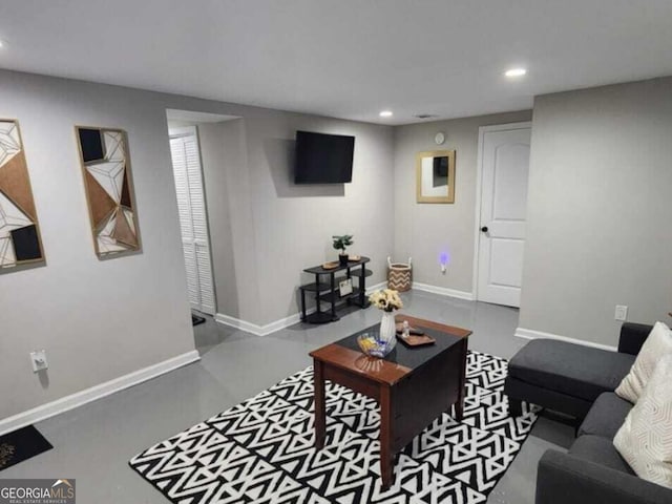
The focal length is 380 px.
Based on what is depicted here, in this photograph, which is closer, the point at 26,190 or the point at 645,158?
the point at 26,190

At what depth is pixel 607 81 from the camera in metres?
2.97

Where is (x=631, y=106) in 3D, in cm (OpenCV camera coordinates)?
(234, -115, 303)

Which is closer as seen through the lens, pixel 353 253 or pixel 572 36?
pixel 572 36

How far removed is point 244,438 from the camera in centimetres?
237

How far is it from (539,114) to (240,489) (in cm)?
367

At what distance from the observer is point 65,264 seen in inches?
104

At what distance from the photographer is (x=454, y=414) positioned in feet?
8.38

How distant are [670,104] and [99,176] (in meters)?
4.25

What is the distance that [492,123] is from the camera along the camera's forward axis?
178 inches

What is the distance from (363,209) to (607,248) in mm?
2725

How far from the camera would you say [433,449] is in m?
2.23

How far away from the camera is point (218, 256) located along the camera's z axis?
169 inches

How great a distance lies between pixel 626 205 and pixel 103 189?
407 cm

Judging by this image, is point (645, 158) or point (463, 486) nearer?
point (463, 486)

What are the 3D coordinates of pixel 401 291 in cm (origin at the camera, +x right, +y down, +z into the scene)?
(93, 56, 545)

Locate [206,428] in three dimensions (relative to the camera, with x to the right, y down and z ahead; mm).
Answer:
(-838, 1143, 2475)

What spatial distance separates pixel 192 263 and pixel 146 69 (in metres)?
2.62

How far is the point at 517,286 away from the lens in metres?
4.66

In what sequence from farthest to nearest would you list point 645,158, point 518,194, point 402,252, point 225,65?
point 402,252, point 518,194, point 645,158, point 225,65

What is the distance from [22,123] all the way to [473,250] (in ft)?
15.1

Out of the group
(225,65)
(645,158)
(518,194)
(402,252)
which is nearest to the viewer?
(225,65)

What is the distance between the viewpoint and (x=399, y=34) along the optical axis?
1916 mm
